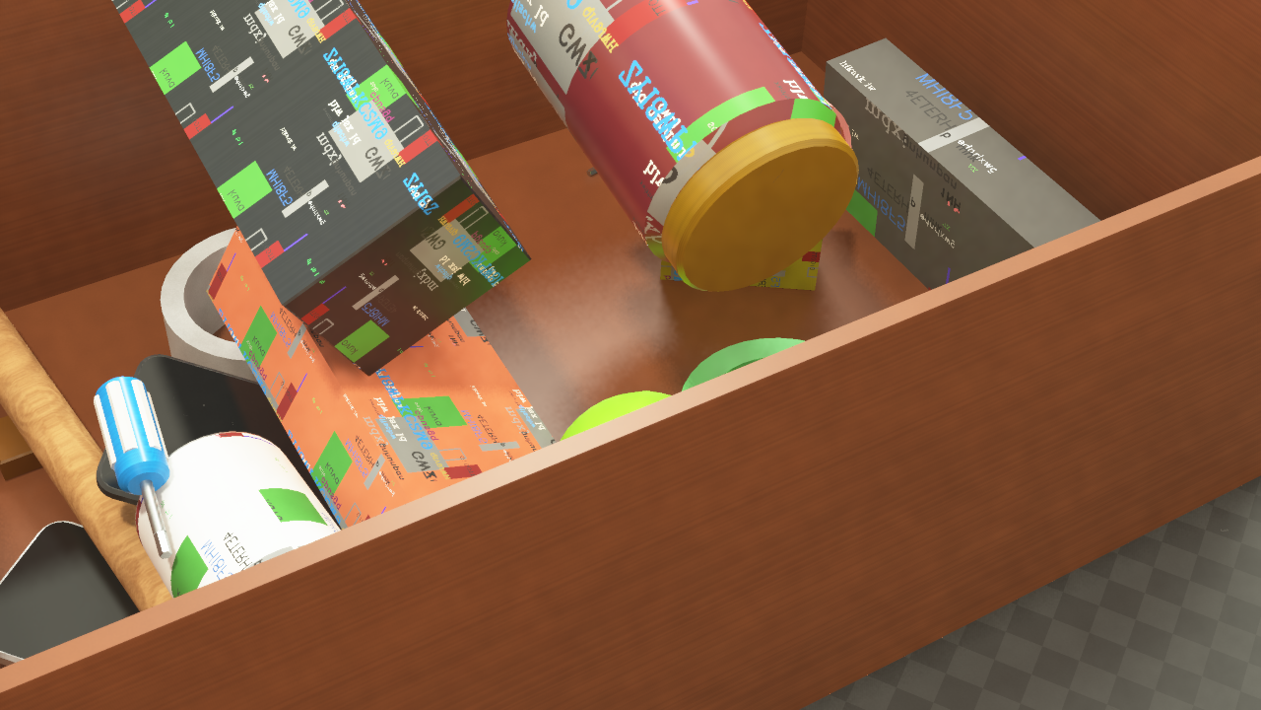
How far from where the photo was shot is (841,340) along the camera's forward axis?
567mm

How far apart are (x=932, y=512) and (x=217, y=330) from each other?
15.26 inches

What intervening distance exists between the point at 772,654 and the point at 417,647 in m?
0.183

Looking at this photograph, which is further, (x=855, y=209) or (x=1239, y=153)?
(x=855, y=209)

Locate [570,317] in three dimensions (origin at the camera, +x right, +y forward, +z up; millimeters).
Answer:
(-31, 885, 20)

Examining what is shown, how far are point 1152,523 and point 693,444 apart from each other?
330 millimetres

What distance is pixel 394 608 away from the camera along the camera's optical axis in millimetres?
528

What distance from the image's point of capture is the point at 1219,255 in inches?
26.14

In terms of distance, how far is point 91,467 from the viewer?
2.468 feet

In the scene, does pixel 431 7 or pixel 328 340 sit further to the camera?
pixel 431 7

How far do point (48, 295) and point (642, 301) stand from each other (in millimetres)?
305

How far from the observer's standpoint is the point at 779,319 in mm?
890

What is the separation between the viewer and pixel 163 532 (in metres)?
0.637

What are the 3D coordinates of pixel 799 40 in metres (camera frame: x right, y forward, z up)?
(0.104, 1.055, 0.193)

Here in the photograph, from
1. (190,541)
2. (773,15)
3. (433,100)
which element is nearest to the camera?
(190,541)

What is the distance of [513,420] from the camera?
71.8cm

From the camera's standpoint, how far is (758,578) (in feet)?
2.083

